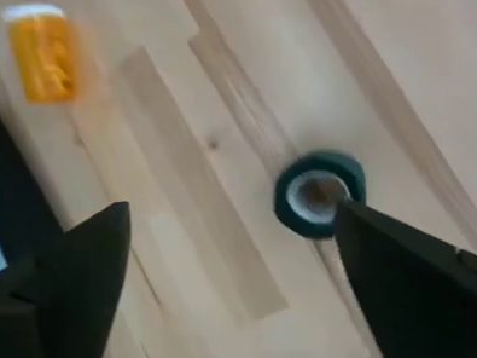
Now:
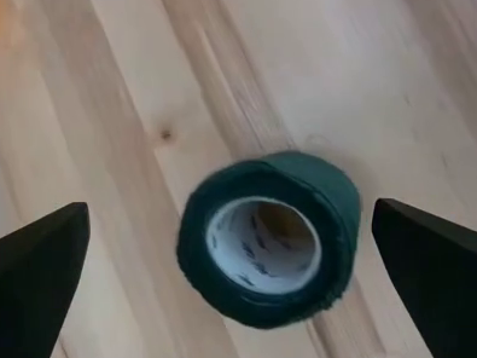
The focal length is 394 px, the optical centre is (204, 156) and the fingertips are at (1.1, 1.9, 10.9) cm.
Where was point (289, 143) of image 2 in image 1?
[290, 143]
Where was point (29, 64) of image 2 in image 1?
[113, 110]
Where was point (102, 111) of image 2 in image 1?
[168, 135]
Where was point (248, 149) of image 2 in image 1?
[265, 148]
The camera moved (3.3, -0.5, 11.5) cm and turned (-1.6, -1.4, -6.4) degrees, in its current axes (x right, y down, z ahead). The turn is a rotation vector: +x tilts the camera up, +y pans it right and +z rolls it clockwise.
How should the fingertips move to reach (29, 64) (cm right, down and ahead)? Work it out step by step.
Match in image 1: (113, 110)
Lens distortion: small
Without the rotation = (113, 110) rotated by (1.6, 1.4, 6.4) degrees = (129, 90)
Shift in x = 129 - 29 = 100 px
Pixels from centre = 129 - 204 = -75 px
Depth = (focal length * move right - pixels from centre * move ahead) / shift = (394 * 3.3 - (-75) * 11.5) / 100 = (1300.2 - (-862.5)) / 100 = 2162.7 / 100 = 21.6 cm
Right of the camera = (x - centre x) * depth / focal length = (29 - 204) * 21.6 / 394 = -9.6 cm
Down from the camera = (y - centre y) * depth / focal length = (64 - 156) * 21.6 / 394 = -5.0 cm
Offset = (right, down, depth) - fingertips = (-9.6, -5.0, 21.6) - (1.1, 1.9, 10.9) = (-10.7, -6.9, 10.7) cm
Is that point where the fingertips would close? no
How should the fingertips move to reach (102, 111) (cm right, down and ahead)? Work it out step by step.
Match in image 1: (168, 135)
Lens distortion: small
Without the rotation = (168, 135) rotated by (1.6, 1.4, 6.4) degrees = (181, 121)
Shift in x = 181 - 102 = 79 px
Pixels from centre = 181 - 204 = -23 px
Depth = (focal length * move right - pixels from centre * move ahead) / shift = (394 * 3.3 - (-23) * 11.5) / 79 = (1300.2 - (-264.5)) / 79 = 1564.7 / 79 = 19.8 cm
Right of the camera = (x - centre x) * depth / focal length = (102 - 204) * 19.8 / 394 = -5.1 cm
Down from the camera = (y - centre y) * depth / focal length = (111 - 156) * 19.8 / 394 = -2.3 cm
Offset = (right, down, depth) - fingertips = (-5.1, -2.3, 19.8) - (1.1, 1.9, 10.9) = (-6.2, -4.2, 8.9) cm
Is that point where the fingertips would close? no
